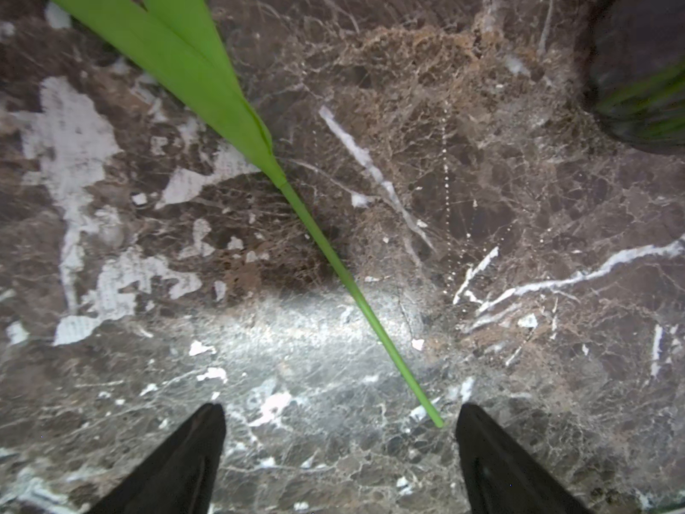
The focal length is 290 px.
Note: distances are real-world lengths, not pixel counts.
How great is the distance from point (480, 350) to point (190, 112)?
0.19 metres

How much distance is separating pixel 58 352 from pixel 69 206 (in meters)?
0.06

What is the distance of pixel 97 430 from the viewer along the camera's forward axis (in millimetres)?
139

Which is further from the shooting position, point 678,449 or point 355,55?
point 678,449

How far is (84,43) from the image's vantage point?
0.11 meters

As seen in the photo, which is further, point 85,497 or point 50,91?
point 85,497

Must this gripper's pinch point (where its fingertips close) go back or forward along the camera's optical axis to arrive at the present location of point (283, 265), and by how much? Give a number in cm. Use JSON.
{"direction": "forward", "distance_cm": 4.5}

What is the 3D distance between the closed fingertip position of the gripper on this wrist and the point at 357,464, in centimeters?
10.4

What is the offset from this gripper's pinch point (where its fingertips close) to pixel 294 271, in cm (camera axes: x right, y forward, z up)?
(-2.3, 4.6, 4.3)

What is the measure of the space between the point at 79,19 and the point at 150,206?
2.60 inches

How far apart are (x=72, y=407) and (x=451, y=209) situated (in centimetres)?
20.6

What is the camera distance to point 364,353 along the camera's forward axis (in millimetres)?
159

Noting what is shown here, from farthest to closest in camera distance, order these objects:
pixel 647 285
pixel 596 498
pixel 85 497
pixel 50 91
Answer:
pixel 596 498 > pixel 647 285 > pixel 85 497 > pixel 50 91

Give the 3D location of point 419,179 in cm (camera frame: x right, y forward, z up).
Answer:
(3.8, 14.3, 3.6)

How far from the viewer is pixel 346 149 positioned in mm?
134

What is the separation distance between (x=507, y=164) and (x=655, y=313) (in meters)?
0.16

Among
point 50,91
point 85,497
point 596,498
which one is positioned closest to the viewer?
point 50,91

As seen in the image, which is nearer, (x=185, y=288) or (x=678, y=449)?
(x=185, y=288)

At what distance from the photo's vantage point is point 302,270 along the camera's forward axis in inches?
5.60

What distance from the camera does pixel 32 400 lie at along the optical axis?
130 millimetres

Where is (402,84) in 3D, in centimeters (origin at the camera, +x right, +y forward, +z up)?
(2.7, 13.2, 7.4)

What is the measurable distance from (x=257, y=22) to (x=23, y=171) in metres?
0.11

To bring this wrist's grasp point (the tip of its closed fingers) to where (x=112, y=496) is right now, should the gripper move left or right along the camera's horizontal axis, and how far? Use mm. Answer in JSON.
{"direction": "left", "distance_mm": 46}

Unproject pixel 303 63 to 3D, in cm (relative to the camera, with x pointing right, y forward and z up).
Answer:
(-1.7, 12.3, 7.7)

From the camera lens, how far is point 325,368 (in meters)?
0.16

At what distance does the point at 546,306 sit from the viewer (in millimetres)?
177

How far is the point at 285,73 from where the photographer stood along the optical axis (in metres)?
0.12
